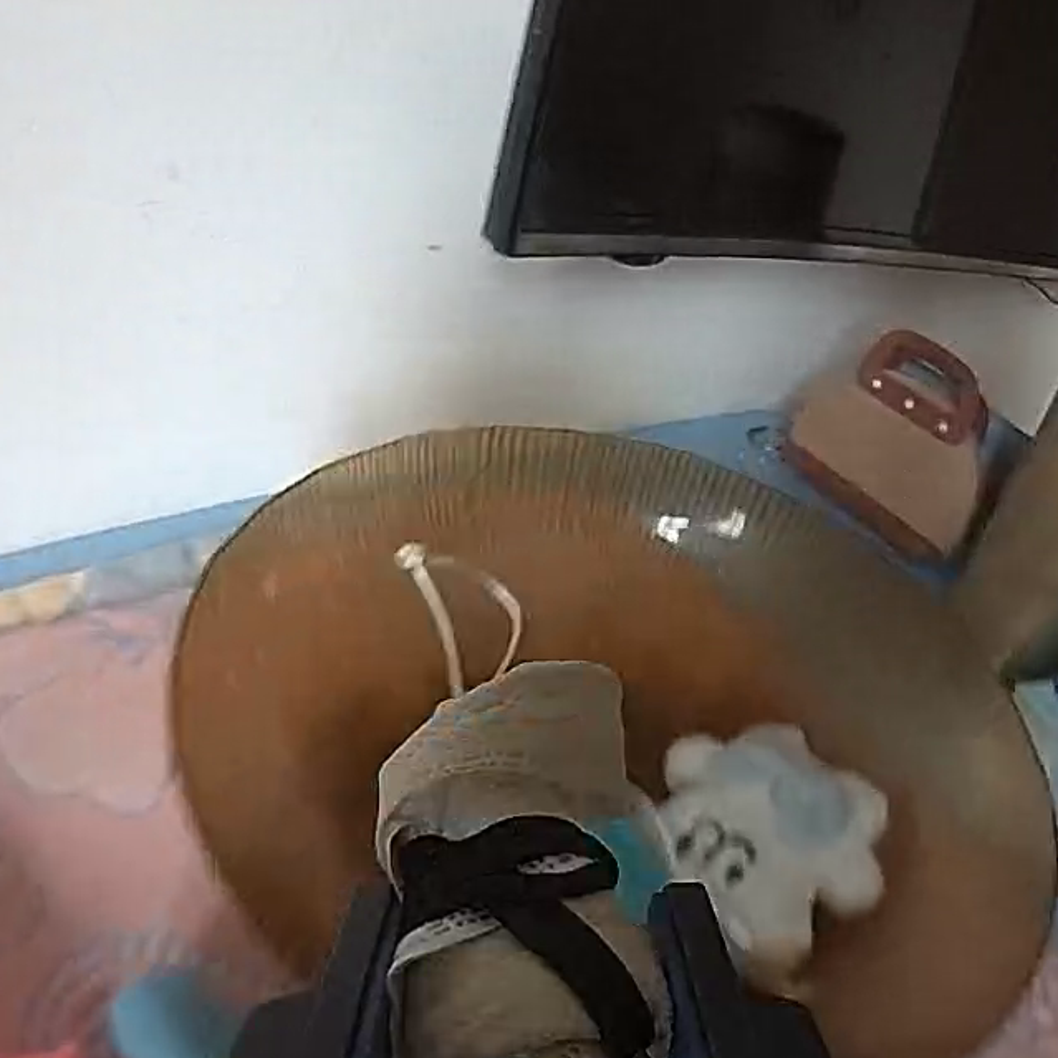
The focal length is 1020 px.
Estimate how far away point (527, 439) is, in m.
0.37
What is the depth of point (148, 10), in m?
0.28
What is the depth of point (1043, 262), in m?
0.50
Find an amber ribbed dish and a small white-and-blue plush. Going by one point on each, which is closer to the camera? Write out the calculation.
Amber ribbed dish: at (533, 525), depth ≈ 38.1 cm
Small white-and-blue plush: at (775, 840), depth ≈ 30.3 cm
Compare the depths: 30.3 < 38.1
Answer: small white-and-blue plush
